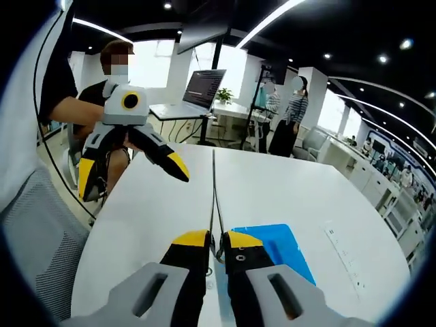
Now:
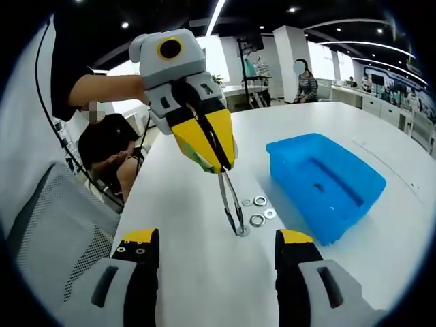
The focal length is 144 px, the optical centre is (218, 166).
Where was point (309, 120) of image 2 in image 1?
[292, 186]
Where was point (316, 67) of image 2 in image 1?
[324, 115]
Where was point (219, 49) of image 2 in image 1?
[242, 65]
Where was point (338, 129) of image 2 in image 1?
[316, 206]
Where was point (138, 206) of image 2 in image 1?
[106, 229]
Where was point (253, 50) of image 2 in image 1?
[272, 81]
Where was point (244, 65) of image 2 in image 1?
[258, 93]
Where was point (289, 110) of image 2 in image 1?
[278, 166]
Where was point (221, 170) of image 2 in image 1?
moved
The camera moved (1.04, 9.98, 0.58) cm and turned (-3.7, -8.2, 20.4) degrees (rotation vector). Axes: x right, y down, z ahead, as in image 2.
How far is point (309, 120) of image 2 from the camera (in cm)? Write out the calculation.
Same point in image 1: (292, 186)
Lens distortion: too large to triangulate
Estimated depth ≈ 41.6 cm
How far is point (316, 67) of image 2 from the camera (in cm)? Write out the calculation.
Same point in image 1: (324, 115)
Lens distortion: too large to triangulate
Estimated depth ≈ 301.7 cm
